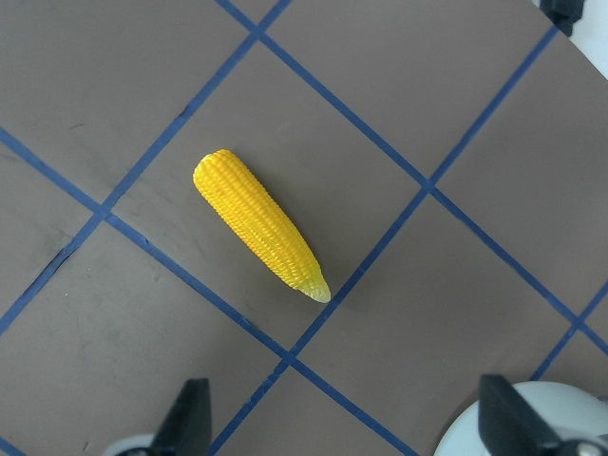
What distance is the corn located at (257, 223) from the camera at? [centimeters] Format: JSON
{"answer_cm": 41.0}

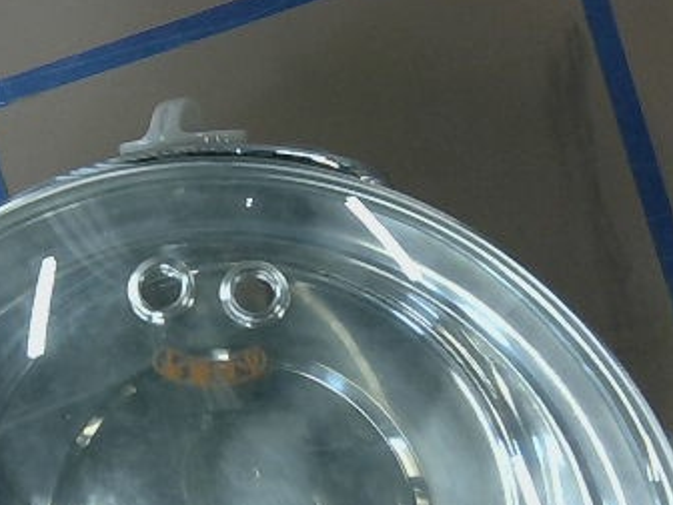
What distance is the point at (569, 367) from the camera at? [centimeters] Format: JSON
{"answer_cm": 23.2}

